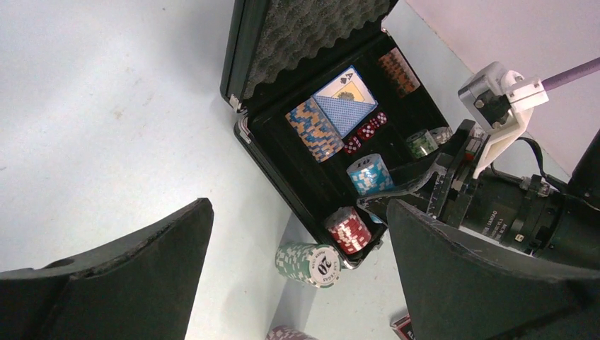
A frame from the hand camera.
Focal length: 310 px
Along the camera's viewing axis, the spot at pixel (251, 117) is 31.1 cm out.
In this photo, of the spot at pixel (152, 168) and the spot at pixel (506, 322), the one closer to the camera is the spot at pixel (506, 322).
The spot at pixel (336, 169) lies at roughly 37.7 cm from the camera.
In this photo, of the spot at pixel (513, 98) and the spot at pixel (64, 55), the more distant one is the spot at pixel (64, 55).
